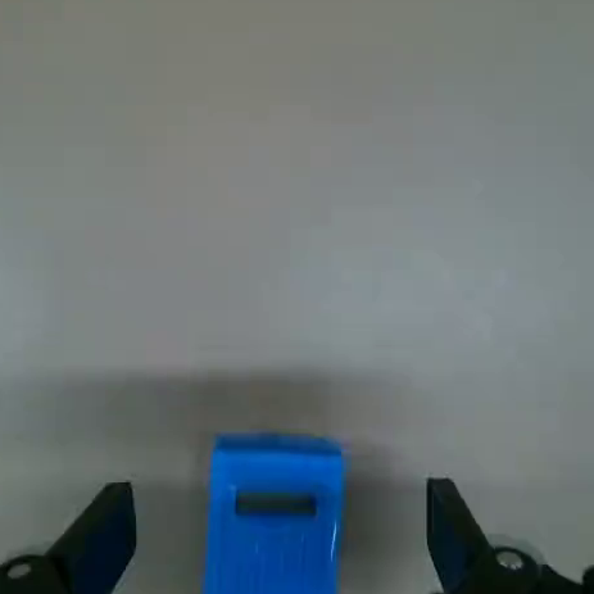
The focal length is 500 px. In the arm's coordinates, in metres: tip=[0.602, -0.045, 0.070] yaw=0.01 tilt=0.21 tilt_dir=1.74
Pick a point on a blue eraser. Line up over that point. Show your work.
Blue eraser: pixel (277, 486)
Spot straight below the gripper: (291, 465)
Error right in the picture ≈ -0.005 m
Error up in the picture ≈ -0.008 m
Picture right, in the arm's axes = (cos(yaw), sin(yaw)) = (cos(0.01), sin(0.01)) = (1.000, 0.010)
Picture up, in the arm's axes = (-sin(yaw), cos(yaw)) = (-0.010, 1.000)
Move = error right × picture right + error up × picture up = -0.005 × (1.000, 0.010) + (-0.008) × (-0.010, 1.000) = (-0.005, -0.008) m
Target = tip + move = (0.602, -0.045) + (-0.005, -0.008) = (0.597, -0.053) m
Length of the move = √((-0.005)² + (-0.008)²) = 0.009 m
Lined up to begin with (within 0.02 m)? 0.009 < 0.02, so yes
